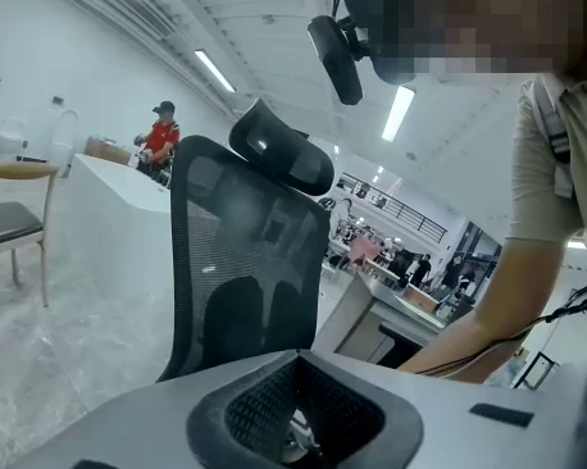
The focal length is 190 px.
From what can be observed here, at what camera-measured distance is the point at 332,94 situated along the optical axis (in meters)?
3.133

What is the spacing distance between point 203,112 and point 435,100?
5.073 metres

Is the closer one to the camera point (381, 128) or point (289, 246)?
point (289, 246)

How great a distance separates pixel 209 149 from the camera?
0.375 metres

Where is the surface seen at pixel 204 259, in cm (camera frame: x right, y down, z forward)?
(-18.3, 4.9, 37.4)

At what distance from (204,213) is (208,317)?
0.752 ft

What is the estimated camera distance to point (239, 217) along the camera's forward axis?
442 millimetres

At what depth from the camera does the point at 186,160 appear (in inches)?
13.32

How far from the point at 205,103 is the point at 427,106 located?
4939mm

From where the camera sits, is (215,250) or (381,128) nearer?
(215,250)

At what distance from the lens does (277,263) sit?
1.766 feet

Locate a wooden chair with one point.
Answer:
(0, 227)

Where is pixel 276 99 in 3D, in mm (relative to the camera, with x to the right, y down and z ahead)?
(-436, -3440, 4420)

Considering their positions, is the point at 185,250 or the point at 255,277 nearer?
the point at 185,250

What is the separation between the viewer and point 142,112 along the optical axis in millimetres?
3061

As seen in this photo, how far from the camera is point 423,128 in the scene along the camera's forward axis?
2763 millimetres

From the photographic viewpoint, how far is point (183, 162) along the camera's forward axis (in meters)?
0.335

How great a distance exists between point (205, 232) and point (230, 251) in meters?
0.075
